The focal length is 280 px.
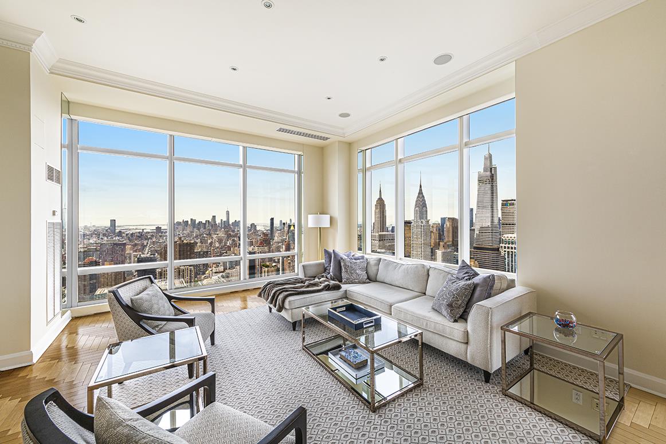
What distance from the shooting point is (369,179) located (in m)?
5.79

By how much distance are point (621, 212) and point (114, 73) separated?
5516 millimetres

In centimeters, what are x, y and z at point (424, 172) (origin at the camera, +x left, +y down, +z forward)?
(-154, -83, 467)

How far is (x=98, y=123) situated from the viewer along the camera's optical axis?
169 inches

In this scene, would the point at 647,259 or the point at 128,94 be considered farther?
the point at 128,94

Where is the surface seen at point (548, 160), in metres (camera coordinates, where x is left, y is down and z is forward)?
(-2.16, -0.62, 2.80)

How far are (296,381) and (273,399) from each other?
274 millimetres

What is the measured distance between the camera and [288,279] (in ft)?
14.0

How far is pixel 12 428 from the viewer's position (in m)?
1.92

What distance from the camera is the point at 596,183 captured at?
249 cm

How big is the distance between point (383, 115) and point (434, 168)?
1216 millimetres

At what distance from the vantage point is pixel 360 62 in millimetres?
3227

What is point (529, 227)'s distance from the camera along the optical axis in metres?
2.95

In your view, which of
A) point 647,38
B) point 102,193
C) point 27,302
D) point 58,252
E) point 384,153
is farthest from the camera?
point 384,153

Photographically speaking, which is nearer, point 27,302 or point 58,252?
point 27,302

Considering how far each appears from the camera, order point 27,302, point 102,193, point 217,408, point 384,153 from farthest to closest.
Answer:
point 384,153, point 102,193, point 27,302, point 217,408

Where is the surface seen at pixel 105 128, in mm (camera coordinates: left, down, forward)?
(3576, -1476, 4379)

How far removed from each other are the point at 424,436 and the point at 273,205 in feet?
16.2

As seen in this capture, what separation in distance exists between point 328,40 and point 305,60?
1.45 feet

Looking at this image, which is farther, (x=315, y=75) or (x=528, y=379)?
(x=315, y=75)

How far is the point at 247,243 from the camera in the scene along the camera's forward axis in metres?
5.71

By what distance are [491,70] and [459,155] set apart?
117 centimetres

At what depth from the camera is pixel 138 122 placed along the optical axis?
4.45 metres
